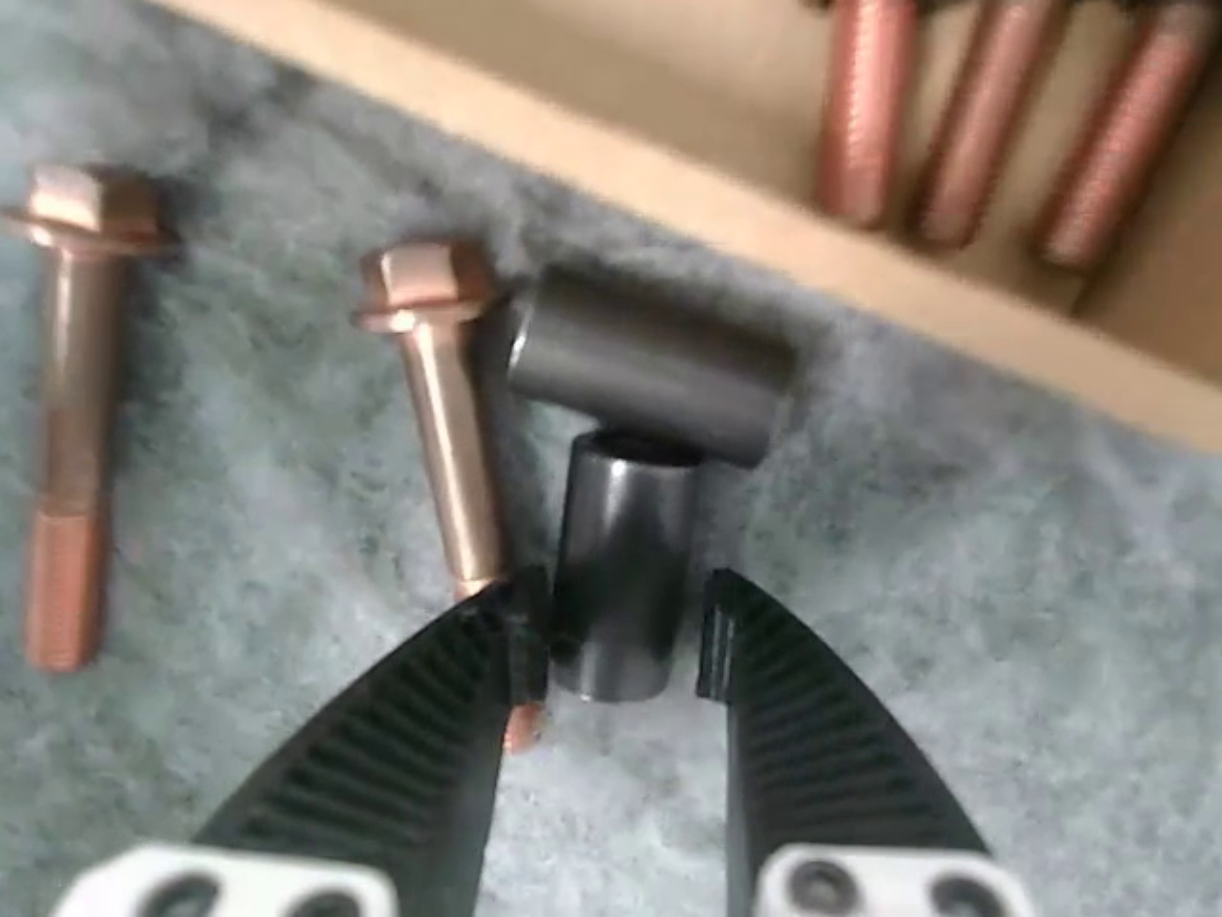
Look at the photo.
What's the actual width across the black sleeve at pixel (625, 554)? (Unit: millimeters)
17 mm

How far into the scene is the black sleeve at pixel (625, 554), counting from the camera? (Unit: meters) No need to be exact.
0.11 m

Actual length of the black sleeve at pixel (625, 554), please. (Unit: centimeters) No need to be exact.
4 cm

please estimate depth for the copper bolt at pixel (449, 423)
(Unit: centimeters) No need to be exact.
11 cm

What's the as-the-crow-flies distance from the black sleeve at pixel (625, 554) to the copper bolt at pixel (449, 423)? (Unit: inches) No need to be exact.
1 in

